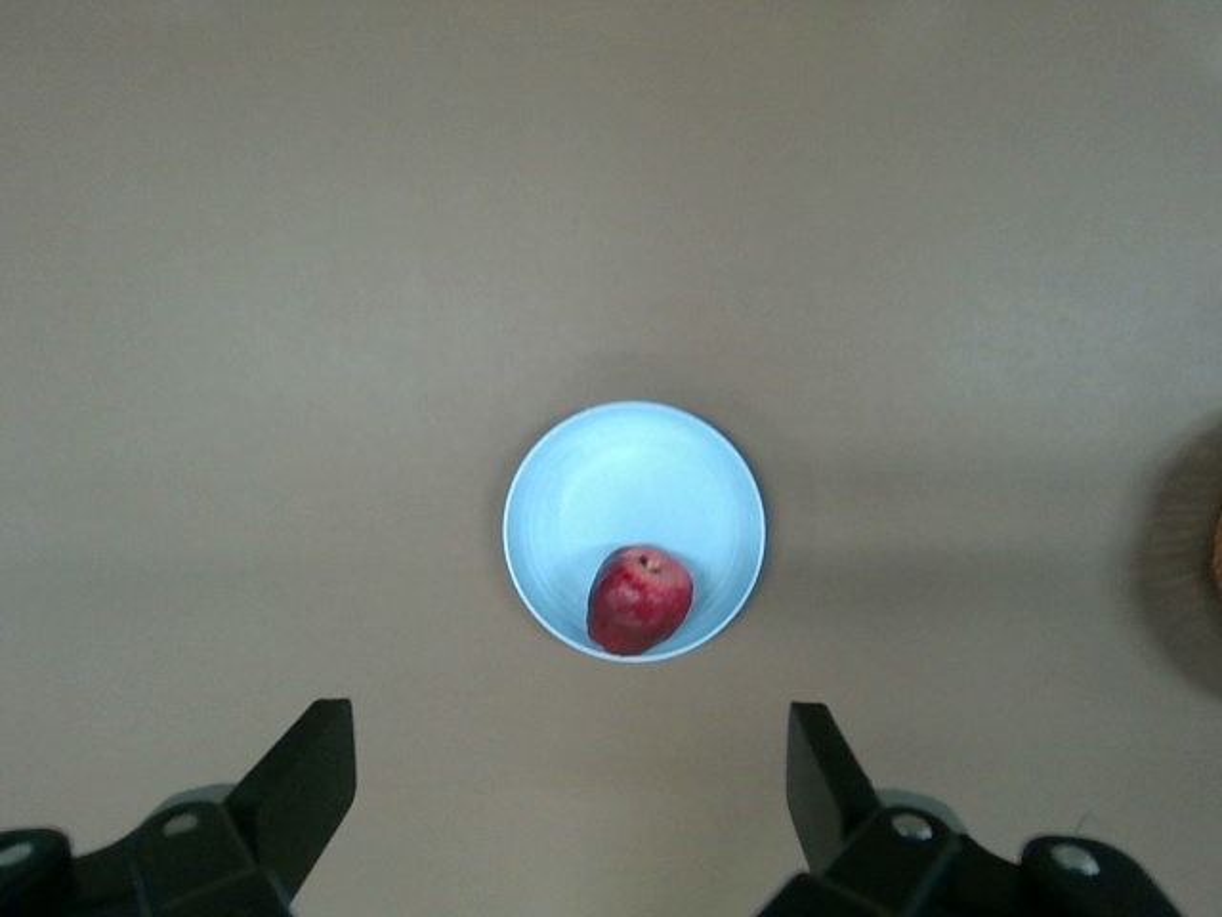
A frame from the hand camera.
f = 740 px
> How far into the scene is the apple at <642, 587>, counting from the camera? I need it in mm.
533 mm.
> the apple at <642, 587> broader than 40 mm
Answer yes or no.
Yes.
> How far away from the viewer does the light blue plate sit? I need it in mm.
578 mm.
